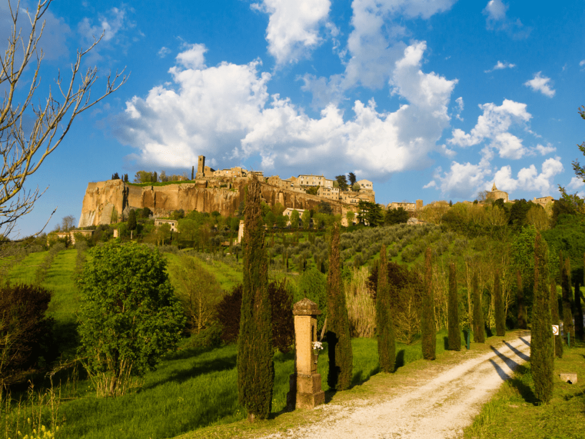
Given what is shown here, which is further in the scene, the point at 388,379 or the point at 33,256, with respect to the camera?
the point at 33,256

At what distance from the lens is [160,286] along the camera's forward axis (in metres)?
12.9

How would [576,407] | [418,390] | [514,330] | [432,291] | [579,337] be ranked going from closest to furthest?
[576,407]
[418,390]
[432,291]
[579,337]
[514,330]

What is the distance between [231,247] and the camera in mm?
56406

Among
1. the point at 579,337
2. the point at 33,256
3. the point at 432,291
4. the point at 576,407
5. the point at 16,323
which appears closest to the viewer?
the point at 576,407

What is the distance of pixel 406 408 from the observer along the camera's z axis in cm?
907

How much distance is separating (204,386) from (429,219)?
7200 cm

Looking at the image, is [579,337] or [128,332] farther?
[579,337]

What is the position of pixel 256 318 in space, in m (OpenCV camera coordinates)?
(-0.78, 2.12, 7.51)

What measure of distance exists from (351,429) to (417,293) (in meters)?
16.9

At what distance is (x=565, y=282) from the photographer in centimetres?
2191

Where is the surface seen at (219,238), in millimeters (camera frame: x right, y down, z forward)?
(-13958, 3558, 66750)

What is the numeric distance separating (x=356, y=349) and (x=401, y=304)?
533 cm

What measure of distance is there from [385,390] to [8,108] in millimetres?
11501

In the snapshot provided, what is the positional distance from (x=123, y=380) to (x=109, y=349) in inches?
56.6

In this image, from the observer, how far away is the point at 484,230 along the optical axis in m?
50.5

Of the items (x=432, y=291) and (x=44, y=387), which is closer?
(x=44, y=387)

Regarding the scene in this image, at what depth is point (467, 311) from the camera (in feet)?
92.0

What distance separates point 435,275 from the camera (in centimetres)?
2880

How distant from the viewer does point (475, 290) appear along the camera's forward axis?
22.8 meters

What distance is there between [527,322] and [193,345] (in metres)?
28.4

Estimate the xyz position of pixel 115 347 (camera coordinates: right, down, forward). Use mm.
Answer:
(-5655, 4102, 11141)

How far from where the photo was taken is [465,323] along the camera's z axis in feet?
86.0
